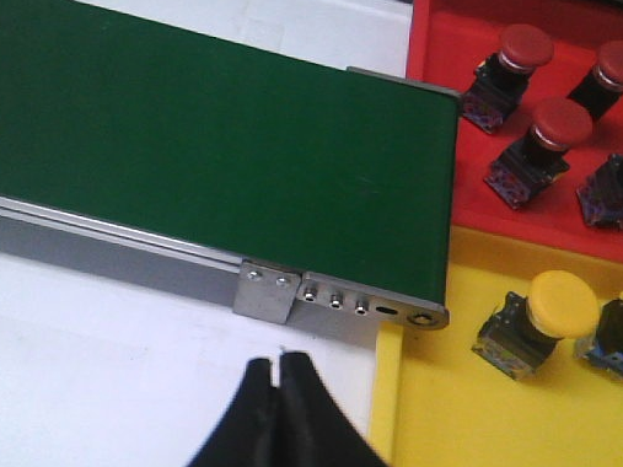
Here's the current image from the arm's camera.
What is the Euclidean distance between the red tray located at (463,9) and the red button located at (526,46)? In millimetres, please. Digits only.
131
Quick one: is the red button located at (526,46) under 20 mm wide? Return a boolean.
False
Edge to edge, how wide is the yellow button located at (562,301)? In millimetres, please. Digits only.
36
